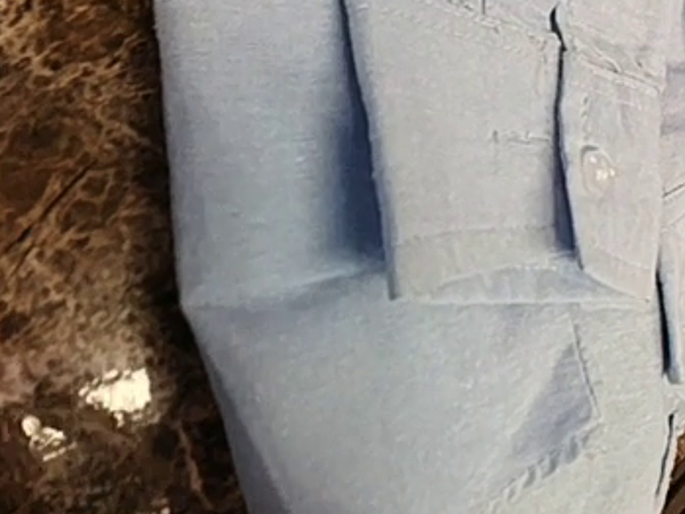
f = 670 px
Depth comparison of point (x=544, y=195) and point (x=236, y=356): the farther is point (x=544, y=195).
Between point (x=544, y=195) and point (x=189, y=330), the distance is 8.3 cm.
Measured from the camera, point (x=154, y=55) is 9.6 cm away.
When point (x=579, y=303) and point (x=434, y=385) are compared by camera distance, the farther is point (x=579, y=303).
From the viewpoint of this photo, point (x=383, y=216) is 11.0 cm away.
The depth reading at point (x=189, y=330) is 10.6 cm.
